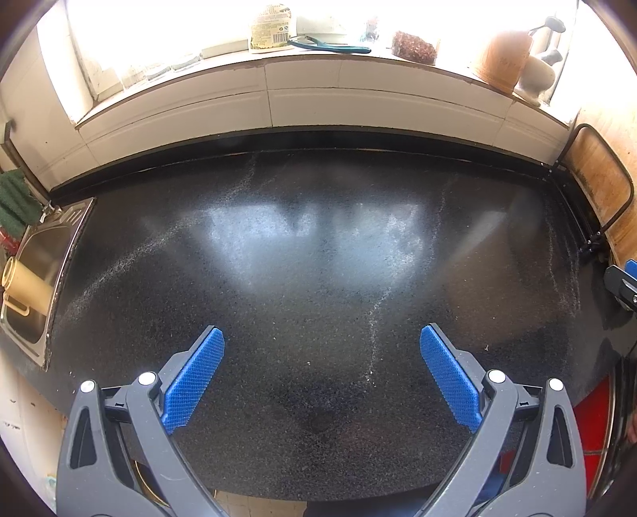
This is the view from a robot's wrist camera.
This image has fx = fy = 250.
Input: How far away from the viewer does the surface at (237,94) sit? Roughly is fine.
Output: approximately 0.31 meters
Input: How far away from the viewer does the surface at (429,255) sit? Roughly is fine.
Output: approximately 0.30 meters
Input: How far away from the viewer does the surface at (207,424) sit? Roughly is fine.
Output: approximately 0.20 meters
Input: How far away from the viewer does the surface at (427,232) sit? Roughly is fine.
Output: approximately 0.32 meters
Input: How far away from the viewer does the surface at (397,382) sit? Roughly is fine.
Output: approximately 0.23 meters
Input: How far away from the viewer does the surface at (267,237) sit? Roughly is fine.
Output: approximately 0.31 meters
